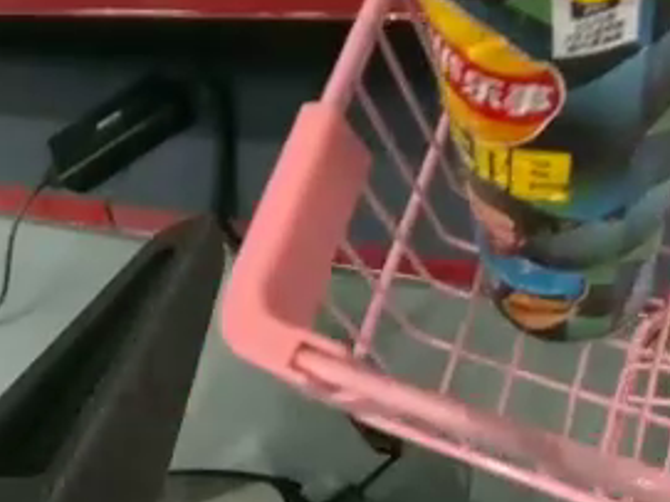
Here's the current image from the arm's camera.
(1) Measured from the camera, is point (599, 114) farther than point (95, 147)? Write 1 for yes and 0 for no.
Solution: 0
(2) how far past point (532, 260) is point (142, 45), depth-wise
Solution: 40.5 in
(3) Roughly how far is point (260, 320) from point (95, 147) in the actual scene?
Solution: 40.6 in
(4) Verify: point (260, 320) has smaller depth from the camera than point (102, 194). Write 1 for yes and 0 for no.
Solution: 1
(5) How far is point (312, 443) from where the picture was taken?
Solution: 39.0 in
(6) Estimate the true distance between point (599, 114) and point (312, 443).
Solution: 34.3 in
